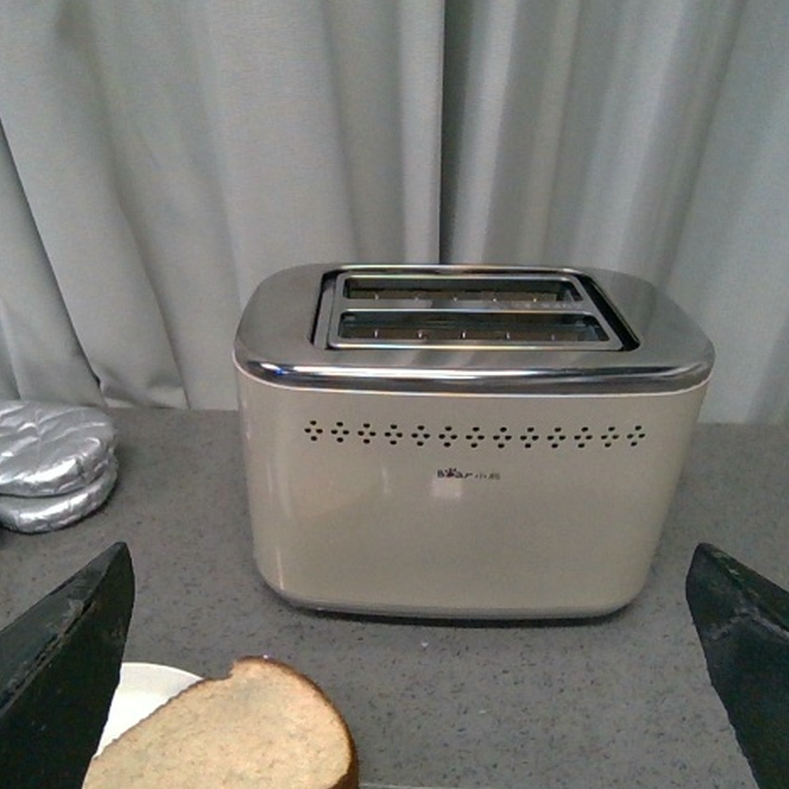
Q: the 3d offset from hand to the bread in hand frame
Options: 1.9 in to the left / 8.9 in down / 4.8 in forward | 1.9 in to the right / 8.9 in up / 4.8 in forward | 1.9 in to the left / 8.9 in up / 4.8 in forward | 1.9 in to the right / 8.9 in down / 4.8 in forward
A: 1.9 in to the left / 8.9 in down / 4.8 in forward
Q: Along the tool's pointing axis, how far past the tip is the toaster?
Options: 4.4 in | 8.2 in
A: 8.2 in
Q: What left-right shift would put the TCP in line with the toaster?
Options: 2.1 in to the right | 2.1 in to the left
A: 2.1 in to the right
